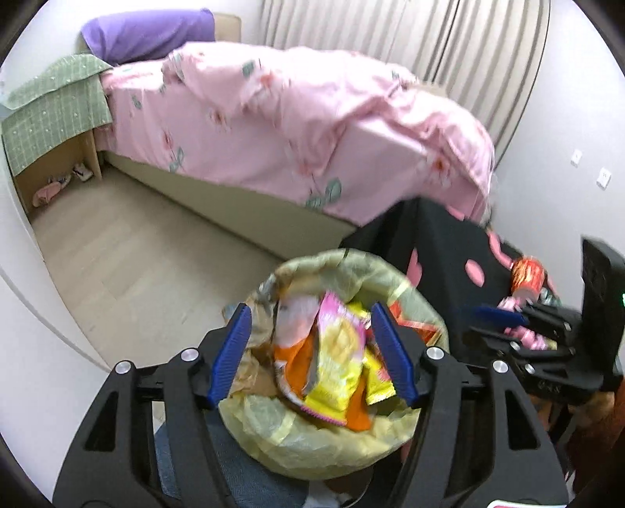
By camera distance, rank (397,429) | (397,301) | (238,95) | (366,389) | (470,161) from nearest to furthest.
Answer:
(397,429) → (366,389) → (397,301) → (470,161) → (238,95)

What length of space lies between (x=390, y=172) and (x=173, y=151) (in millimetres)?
774

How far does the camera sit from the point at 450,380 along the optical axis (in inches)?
2.27

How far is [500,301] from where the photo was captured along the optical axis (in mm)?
279

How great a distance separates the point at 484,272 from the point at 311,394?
332mm

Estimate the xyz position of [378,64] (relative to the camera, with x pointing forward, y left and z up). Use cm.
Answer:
(51.7, -19.8, 53.2)

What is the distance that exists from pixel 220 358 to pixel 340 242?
2.119ft

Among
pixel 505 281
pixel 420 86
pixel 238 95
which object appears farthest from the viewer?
pixel 420 86

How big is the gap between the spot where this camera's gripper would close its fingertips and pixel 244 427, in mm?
111

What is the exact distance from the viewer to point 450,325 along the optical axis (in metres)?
0.23

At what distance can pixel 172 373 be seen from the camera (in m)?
0.06

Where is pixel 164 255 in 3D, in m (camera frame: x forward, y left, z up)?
(0.803, 0.556, -0.023)

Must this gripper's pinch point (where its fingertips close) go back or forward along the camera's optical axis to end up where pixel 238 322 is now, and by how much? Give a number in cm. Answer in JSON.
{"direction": "back", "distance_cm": 3.0}

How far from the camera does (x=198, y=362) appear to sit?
0.230ft

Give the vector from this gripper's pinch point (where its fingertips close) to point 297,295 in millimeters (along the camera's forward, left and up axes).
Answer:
(123, 12, -14)

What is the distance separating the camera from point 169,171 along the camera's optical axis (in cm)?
83.2

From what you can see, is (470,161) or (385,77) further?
(385,77)

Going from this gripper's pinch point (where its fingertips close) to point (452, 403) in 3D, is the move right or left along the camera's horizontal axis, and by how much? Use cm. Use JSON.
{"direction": "right", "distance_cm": 4.1}

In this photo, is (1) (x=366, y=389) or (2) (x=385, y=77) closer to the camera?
(1) (x=366, y=389)

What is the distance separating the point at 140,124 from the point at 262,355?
1082 millimetres

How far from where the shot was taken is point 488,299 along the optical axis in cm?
27.2

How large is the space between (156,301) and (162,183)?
54.7cm

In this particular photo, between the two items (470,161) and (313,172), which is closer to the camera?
(470,161)

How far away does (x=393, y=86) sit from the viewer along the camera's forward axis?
489 mm

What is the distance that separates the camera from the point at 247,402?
0.15 metres

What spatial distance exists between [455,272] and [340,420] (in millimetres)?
246

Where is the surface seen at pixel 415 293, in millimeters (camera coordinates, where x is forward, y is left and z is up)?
(266, -127, -53)
